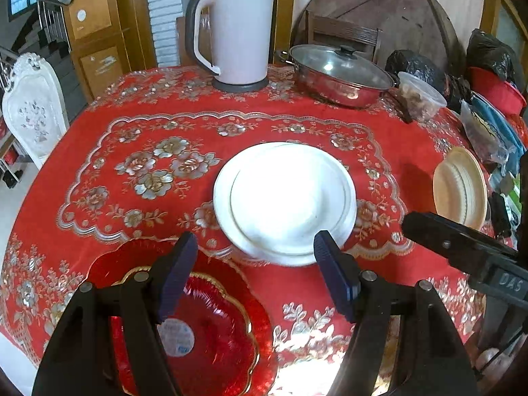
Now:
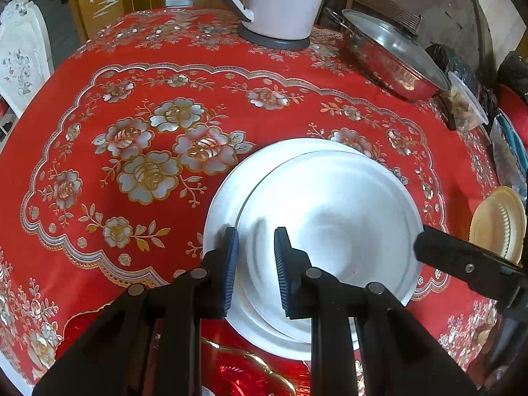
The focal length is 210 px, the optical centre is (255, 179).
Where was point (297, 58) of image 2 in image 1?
[257, 97]
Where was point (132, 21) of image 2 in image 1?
[132, 81]
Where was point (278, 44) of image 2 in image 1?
[242, 88]
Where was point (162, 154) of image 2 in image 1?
[162, 171]
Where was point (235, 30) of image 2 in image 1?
[210, 82]
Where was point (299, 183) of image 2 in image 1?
[238, 170]
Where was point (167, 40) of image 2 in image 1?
[161, 96]
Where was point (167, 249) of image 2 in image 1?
[165, 224]
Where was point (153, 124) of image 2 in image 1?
[155, 154]
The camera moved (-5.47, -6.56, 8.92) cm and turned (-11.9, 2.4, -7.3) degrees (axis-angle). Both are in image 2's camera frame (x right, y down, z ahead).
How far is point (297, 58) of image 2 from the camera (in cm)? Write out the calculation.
Match in image 1: (257, 97)
Lens distortion: too large to triangulate
Depth by eye ≈ 29.6 cm
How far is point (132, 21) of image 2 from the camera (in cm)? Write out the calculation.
Match in image 1: (132, 81)
Lens distortion: too large to triangulate
Depth by eye ≈ 33.2 cm
